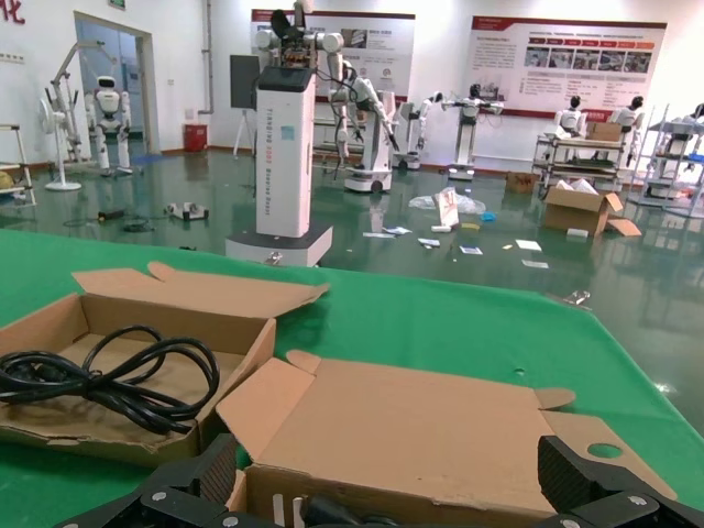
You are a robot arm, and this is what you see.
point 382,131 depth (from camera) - 557 centimeters.
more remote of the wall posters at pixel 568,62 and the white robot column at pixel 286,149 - The wall posters.
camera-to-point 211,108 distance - 714 centimeters.
